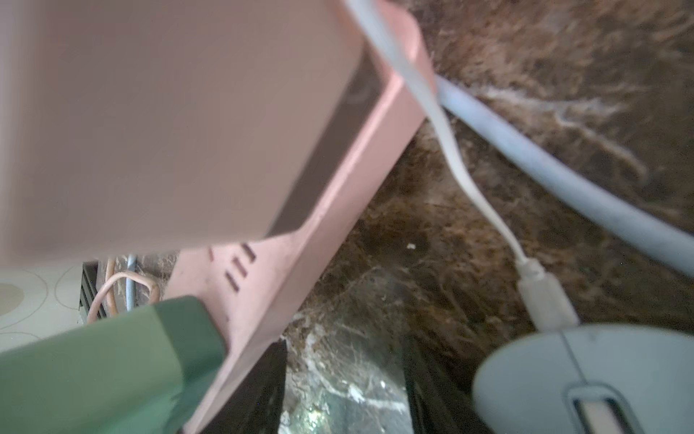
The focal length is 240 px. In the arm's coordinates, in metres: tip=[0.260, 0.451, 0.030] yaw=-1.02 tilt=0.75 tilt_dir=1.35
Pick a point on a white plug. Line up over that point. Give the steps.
White plug: pixel (544, 297)
Where the gripper would land: (368, 336)
Gap right in the image: about 0.062 m
Gap up in the image: about 0.026 m
Image right, in the arm's axes = (cos(yaw), sin(yaw)) = (cos(-1.02), sin(-1.02)) = (0.523, -0.852)
Image up, in the arm's axes = (-sin(yaw), cos(yaw)) = (0.852, 0.523)
Move = gap right * image right + gap up * image up = 0.062 * (0.523, -0.852) + 0.026 * (0.852, 0.523) = (0.055, -0.039) m
New position = tip + move = (0.260, 0.451) + (0.055, -0.039) = (0.315, 0.412) m
Distance to move = sqrt(0.055^2 + (-0.039)^2) = 0.067 m
Already lined up (within 0.02 m)? 0.067 >= 0.02, so no
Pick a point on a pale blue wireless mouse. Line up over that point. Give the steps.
Pale blue wireless mouse: pixel (586, 378)
Where the gripper would land: (368, 336)
Gap right in the image: about 0.068 m
Gap up in the image: about 0.013 m (measured in the arm's xy plane; from this camera angle, the point appears below the landing spot)
Image right, in the arm's axes = (cos(yaw), sin(yaw)) = (cos(-1.02), sin(-1.02)) = (0.523, -0.852)
Image up, in the arm's axes = (-sin(yaw), cos(yaw)) = (0.852, 0.523)
Move = gap right * image right + gap up * image up = 0.068 * (0.523, -0.852) + 0.013 * (0.852, 0.523) = (0.047, -0.051) m
New position = tip + move = (0.260, 0.451) + (0.047, -0.051) = (0.307, 0.400) m
Distance to move = sqrt(0.047^2 + (-0.051)^2) = 0.069 m
Already lined up (within 0.02 m)? 0.069 >= 0.02, so no
